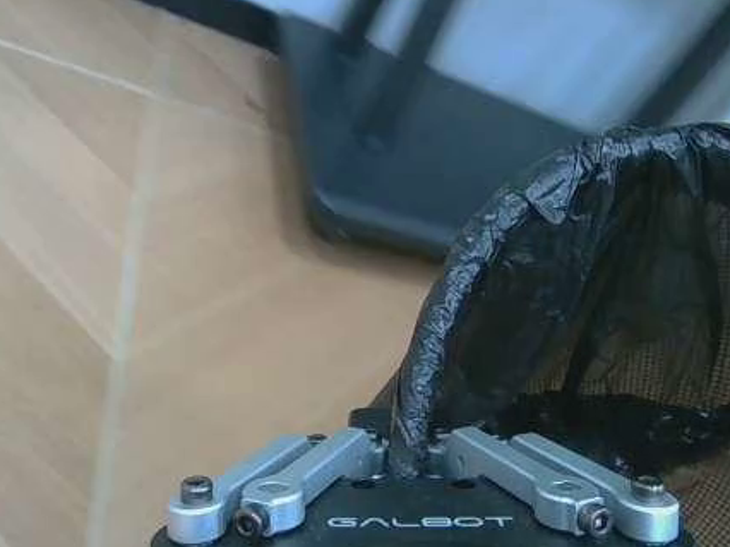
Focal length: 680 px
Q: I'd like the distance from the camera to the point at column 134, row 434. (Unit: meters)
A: roughly 0.483 m
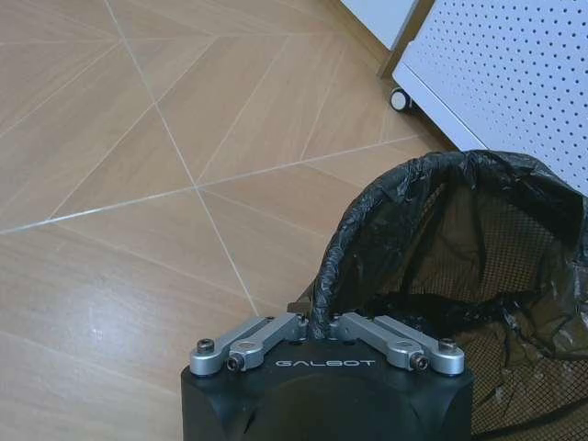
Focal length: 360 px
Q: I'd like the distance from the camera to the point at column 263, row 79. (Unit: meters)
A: roughly 0.782 m
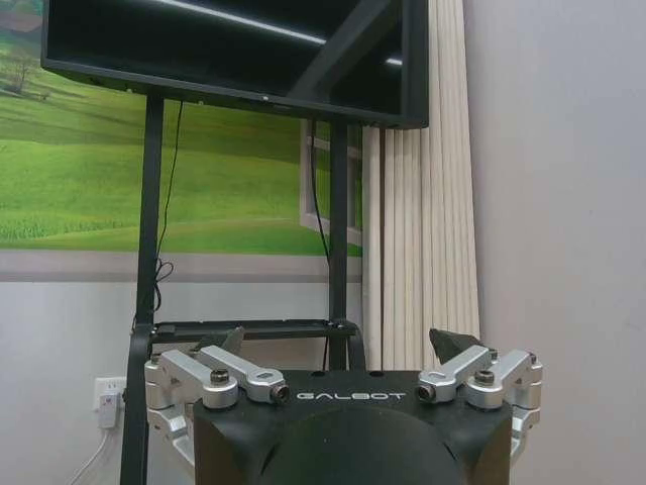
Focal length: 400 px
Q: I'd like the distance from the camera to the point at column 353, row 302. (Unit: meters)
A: roughly 1.263 m
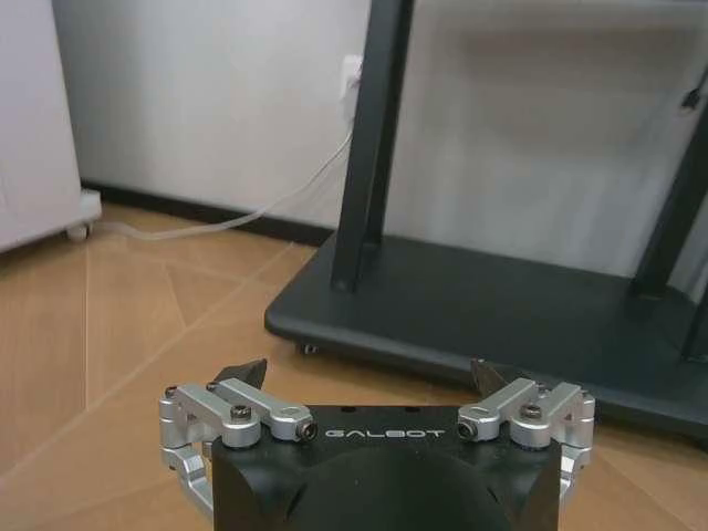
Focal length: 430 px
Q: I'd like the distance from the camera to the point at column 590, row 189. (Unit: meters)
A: roughly 0.842 m
